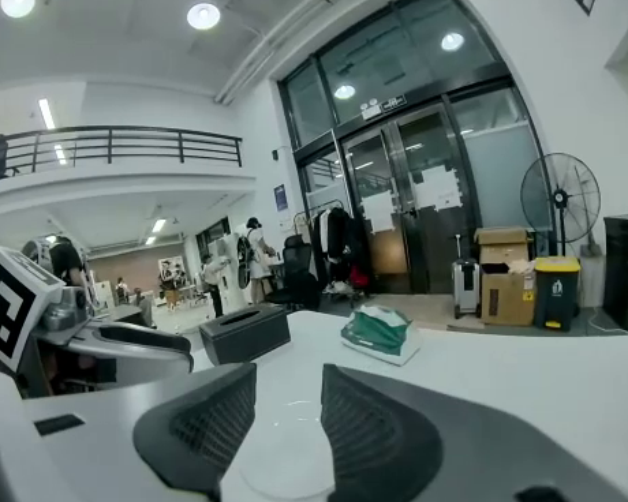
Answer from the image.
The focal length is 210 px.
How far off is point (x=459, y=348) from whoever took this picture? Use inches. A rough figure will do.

14 inches

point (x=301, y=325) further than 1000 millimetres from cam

no

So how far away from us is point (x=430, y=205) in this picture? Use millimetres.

2496 millimetres

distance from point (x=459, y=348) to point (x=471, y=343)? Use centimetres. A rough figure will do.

3 centimetres

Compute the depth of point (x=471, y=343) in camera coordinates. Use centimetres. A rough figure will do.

36 centimetres

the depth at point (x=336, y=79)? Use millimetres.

3072 millimetres

